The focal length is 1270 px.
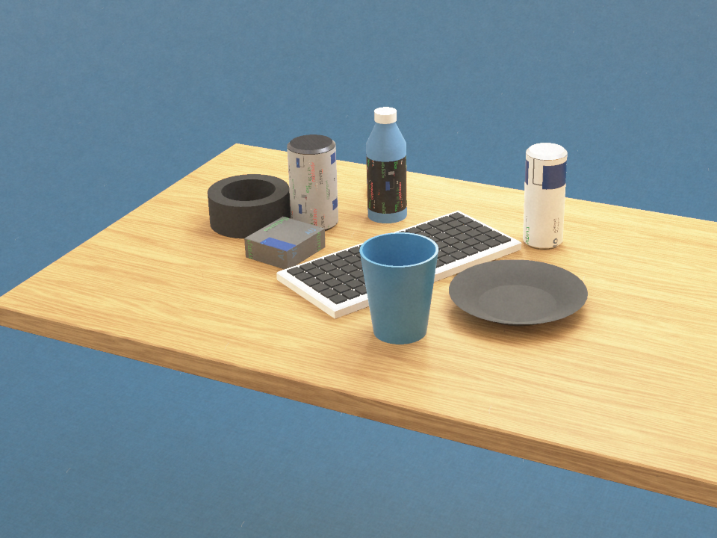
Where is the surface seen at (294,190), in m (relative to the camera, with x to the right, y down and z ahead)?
(-0.087, -0.107, 1.730)

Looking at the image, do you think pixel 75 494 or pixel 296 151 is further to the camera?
pixel 75 494

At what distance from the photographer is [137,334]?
1.51 meters

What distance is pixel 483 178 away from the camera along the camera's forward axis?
135.19 inches

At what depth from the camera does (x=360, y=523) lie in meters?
2.14

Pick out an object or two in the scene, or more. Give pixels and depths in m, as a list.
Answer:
- can [313,180]: 1.712 m
- plate [517,292]: 1.573 m

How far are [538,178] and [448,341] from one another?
287 millimetres

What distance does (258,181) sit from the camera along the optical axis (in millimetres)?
1803

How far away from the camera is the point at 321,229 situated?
169.2 centimetres

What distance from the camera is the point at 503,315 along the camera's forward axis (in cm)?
152.1

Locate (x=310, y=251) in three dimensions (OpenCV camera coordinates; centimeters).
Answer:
(-6.4, -2.3, 168.2)

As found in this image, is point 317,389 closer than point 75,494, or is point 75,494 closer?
point 317,389

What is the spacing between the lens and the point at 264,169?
1.96m

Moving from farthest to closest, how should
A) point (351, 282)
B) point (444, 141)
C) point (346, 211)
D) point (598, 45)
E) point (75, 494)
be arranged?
point (598, 45), point (444, 141), point (75, 494), point (346, 211), point (351, 282)

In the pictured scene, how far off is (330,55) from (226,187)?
8.969 feet

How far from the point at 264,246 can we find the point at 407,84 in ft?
8.42

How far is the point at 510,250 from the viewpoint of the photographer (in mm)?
1672

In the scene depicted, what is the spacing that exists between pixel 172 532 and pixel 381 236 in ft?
2.85
